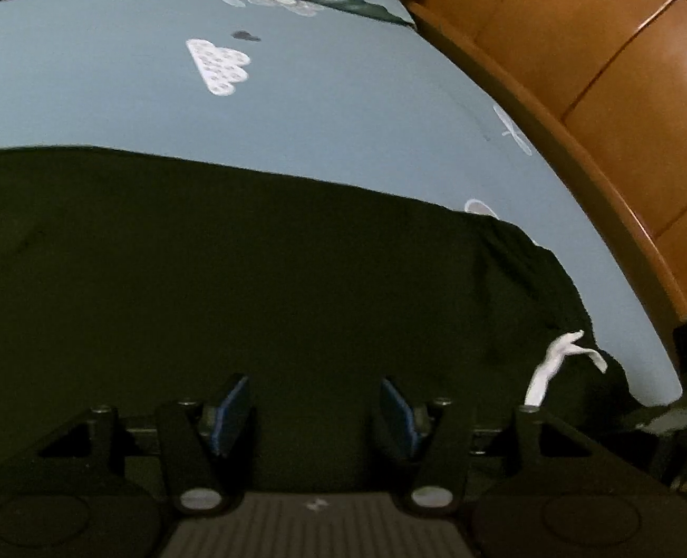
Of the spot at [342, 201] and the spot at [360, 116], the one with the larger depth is the spot at [360, 116].
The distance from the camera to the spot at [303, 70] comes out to 17.3 inches.
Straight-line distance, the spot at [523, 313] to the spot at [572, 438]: 9.9 inches.
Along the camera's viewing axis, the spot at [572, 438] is 3.1 inches out.
